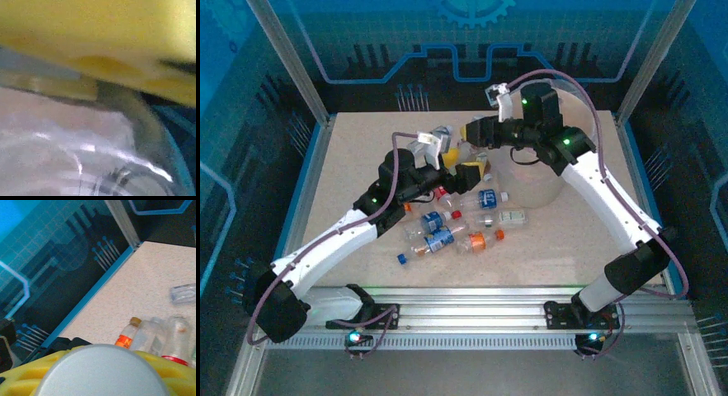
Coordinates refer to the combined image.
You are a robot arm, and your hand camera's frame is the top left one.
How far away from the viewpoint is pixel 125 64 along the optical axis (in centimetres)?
5.9

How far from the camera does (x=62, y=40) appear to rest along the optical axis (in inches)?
2.04

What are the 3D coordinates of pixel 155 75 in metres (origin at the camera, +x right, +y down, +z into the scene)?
(0.009, -0.003, 0.062)

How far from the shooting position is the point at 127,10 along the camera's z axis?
50mm

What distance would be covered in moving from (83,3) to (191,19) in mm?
14

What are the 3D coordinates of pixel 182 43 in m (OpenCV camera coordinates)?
(0.011, -0.007, 0.051)

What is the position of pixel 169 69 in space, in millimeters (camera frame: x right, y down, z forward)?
(10, -4, 56)

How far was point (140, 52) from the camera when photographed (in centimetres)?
5.1

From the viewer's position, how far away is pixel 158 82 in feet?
0.22

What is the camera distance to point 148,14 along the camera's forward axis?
0.162 feet

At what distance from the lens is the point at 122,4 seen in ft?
0.16

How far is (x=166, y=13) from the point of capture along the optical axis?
0.05m

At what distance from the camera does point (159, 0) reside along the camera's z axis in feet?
0.16
